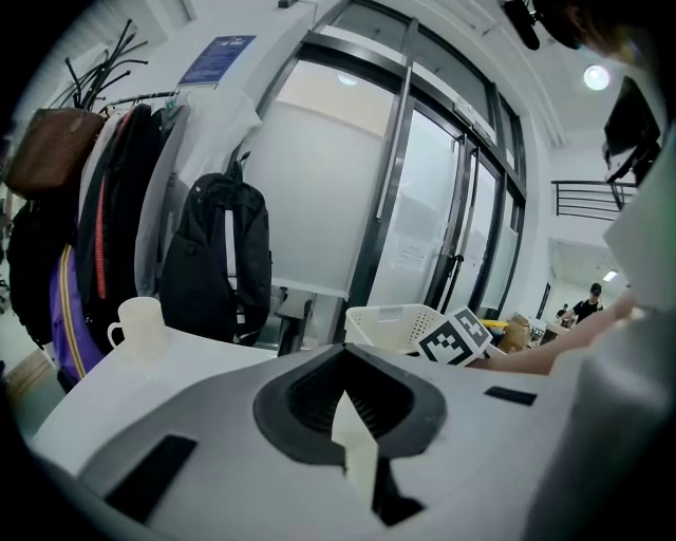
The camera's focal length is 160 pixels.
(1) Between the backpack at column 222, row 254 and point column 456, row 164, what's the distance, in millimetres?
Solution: Around 1891 mm.
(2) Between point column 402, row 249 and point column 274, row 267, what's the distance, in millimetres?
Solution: Around 958 mm.
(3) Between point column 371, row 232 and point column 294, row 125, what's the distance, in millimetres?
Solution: Around 915 mm.
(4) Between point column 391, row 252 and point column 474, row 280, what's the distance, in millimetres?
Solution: Around 1238 mm.
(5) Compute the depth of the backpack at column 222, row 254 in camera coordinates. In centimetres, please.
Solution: 39.7 cm from the camera.
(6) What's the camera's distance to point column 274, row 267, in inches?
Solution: Point column 274, row 267 sits about 40.1 in away.
